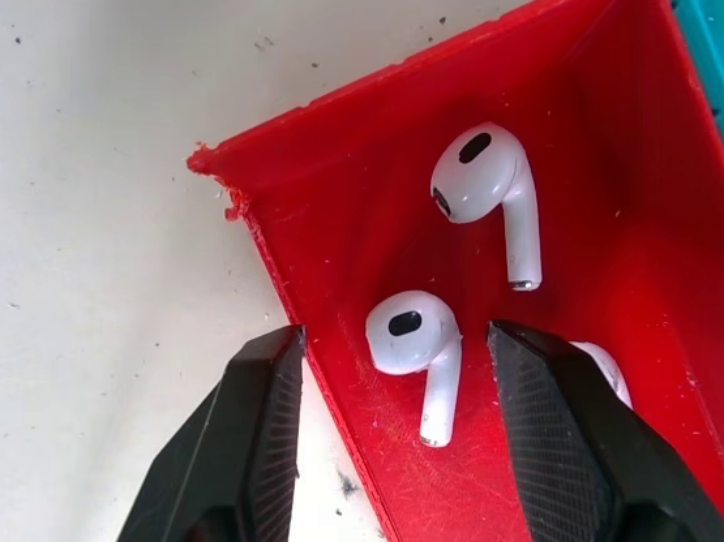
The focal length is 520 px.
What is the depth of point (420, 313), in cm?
9.8
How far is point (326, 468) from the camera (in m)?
0.117
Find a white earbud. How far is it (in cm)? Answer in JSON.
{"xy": [412, 332], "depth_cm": 9.7}
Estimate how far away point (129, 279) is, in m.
0.117
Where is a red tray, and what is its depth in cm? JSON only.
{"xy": [650, 302], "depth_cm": 10.7}
